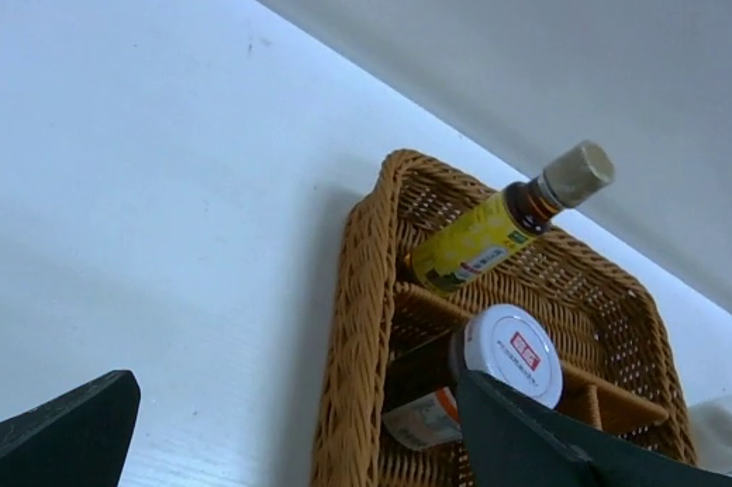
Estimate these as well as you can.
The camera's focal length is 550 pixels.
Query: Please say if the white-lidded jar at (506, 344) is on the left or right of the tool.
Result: right
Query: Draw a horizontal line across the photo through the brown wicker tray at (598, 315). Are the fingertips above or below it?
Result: below
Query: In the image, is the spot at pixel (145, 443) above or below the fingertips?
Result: below
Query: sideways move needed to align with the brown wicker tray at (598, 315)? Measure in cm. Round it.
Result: 26 cm to the right
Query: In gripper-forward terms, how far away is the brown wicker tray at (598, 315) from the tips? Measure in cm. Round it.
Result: 24 cm
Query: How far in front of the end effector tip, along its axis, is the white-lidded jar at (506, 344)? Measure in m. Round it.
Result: 0.09 m
